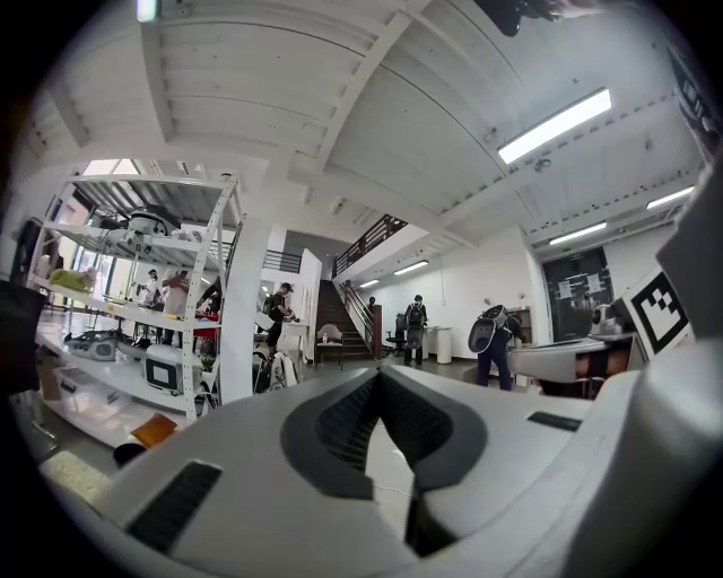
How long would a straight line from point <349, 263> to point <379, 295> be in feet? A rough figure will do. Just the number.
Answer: 5
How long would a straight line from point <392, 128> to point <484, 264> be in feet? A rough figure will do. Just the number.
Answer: 9
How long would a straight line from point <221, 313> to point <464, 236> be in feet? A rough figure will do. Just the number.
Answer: 11
